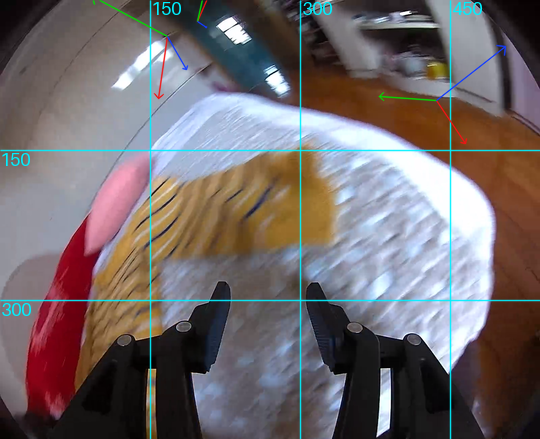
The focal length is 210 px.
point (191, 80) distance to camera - 1.8 m
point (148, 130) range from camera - 1.9 m
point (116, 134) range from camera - 1.8 m
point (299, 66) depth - 2.1 m
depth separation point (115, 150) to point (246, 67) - 0.7 m
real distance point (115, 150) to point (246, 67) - 2.4 m
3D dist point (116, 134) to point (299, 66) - 2.5 m
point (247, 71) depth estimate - 2.6 m
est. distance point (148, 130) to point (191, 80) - 0.8 m
